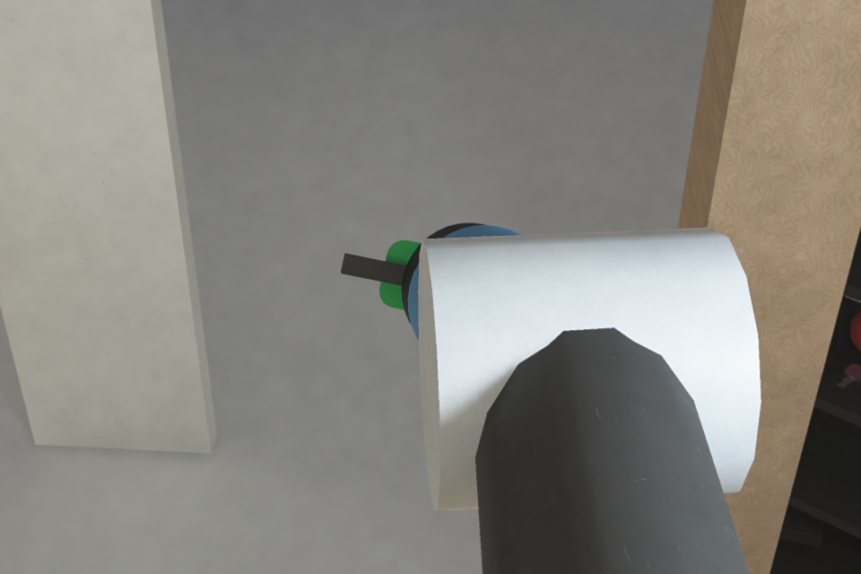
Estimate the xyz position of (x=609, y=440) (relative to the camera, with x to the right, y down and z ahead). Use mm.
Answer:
(47, 40, 333)

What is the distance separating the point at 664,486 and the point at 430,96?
8.459 ft

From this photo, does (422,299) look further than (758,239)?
No

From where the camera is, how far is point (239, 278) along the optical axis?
2.313m

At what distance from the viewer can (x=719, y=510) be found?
0.328m

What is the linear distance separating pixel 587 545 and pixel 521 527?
25 millimetres

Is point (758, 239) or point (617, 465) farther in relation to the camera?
point (758, 239)

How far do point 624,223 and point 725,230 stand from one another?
139.6cm

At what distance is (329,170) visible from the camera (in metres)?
2.603

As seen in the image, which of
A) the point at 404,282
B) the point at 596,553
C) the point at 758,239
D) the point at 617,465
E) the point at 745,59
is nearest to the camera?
the point at 596,553

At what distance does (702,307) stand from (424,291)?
0.091 meters

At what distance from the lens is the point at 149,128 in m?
1.606

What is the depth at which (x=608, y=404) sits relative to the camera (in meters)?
0.347

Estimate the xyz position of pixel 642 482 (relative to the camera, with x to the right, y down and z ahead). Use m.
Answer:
(0.053, 0.049, 0.318)

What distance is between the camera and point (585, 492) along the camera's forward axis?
1.038 ft

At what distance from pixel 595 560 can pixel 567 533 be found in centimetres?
1.4

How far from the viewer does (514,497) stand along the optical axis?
0.333 meters

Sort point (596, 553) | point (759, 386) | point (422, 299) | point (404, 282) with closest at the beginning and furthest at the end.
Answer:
point (596, 553)
point (759, 386)
point (422, 299)
point (404, 282)

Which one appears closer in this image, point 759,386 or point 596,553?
point 596,553

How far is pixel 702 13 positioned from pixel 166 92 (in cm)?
195.7

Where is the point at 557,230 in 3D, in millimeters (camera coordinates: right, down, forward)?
(243, -107, 2442)

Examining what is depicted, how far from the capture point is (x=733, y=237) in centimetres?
107.8

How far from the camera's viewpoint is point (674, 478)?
1.064 ft
